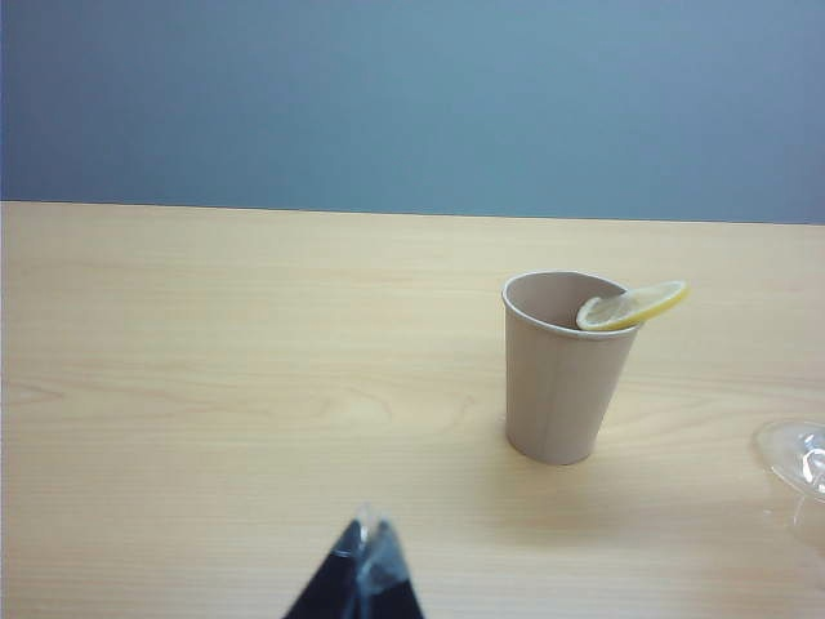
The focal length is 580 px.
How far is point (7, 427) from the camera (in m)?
0.348
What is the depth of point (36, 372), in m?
0.400
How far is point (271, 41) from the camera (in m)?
0.642
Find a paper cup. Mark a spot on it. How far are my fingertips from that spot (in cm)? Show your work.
Where the fingertips would meet: pixel (366, 545), depth ≈ 9.5 cm
Paper cup: pixel (563, 368), depth ≈ 29.6 cm
Ahead = object depth - fingertip depth = 29.6 - 9.5 = 20.1 cm
Right of the fingertips ≈ 8.0 cm
Down from the fingertips ≈ -0.9 cm
Total distance = √(ahead² + right² + down²) = √(20.1² + 8.0² + (-0.9)²) = 21.7 cm
